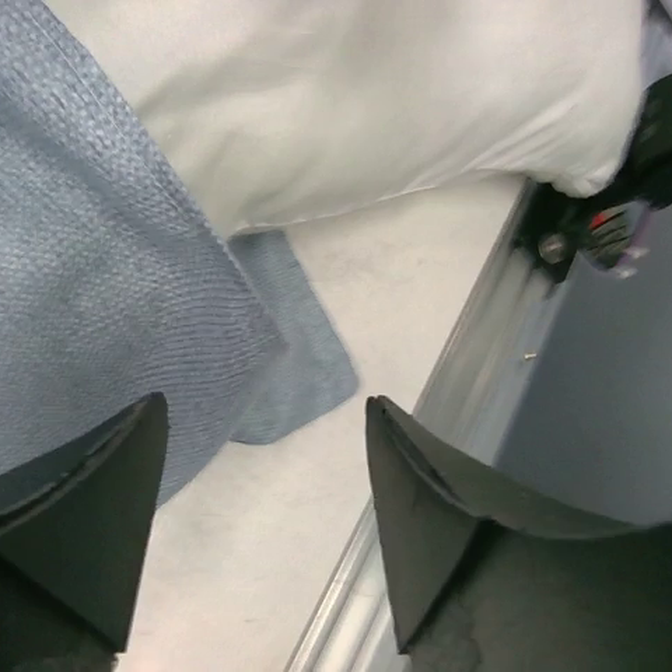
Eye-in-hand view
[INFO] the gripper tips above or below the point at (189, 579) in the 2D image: above
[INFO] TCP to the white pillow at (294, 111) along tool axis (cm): 13.4
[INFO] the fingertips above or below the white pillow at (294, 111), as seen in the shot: below
